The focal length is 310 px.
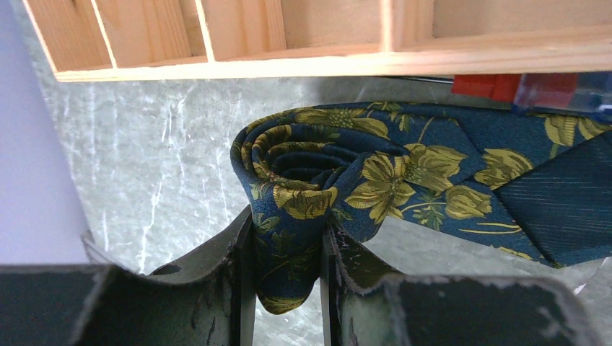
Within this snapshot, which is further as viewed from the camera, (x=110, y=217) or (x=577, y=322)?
(x=110, y=217)

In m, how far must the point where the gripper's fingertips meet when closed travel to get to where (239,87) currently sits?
0.095

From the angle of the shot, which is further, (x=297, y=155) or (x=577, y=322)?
(x=297, y=155)

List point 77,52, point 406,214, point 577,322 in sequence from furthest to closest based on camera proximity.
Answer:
point 77,52 → point 406,214 → point 577,322

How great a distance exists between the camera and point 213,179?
25.3 centimetres

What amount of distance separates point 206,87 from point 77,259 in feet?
1.541

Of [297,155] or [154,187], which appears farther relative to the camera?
[154,187]

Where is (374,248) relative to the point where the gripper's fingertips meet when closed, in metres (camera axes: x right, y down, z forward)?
(0.049, 0.028, 0.044)

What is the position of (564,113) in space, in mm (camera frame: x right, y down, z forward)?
(91, -21, 108)

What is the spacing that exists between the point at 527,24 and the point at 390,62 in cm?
6.3

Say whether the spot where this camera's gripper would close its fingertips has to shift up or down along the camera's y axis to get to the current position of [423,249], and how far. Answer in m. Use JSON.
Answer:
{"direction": "down", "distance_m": 0.025}

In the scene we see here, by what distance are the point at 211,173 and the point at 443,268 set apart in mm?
180

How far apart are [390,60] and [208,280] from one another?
7.6 centimetres

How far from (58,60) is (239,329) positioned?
0.739ft

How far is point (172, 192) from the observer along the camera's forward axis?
294mm

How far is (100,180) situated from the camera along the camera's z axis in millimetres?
374

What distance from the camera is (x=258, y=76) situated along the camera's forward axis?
119 millimetres

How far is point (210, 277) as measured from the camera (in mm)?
66

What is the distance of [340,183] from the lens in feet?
0.401

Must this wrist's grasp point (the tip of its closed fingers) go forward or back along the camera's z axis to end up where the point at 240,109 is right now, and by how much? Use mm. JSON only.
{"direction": "forward", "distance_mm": 56}

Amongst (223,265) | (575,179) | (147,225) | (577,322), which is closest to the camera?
(577,322)

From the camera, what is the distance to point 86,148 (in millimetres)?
358

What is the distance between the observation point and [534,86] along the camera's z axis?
0.106 m

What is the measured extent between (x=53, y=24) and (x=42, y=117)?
0.231 m

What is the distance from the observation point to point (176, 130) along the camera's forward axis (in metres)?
0.252

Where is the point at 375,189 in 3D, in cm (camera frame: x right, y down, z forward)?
(3.1, 0.6, 13.8)

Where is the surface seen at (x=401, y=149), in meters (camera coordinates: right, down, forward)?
(0.043, -0.011, 0.139)
